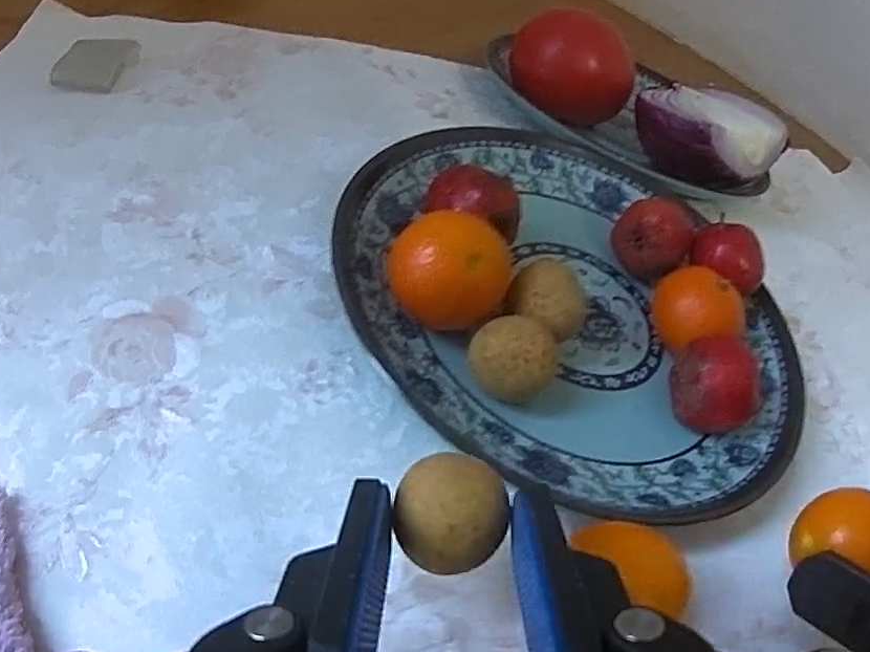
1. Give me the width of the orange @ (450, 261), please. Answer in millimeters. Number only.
35
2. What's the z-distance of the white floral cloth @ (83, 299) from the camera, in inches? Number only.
6.7
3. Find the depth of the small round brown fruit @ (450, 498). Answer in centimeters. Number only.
11.5
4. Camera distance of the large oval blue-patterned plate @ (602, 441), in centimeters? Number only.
18.4
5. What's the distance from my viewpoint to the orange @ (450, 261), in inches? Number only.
6.8
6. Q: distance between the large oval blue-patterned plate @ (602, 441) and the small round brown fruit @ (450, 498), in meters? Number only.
0.083
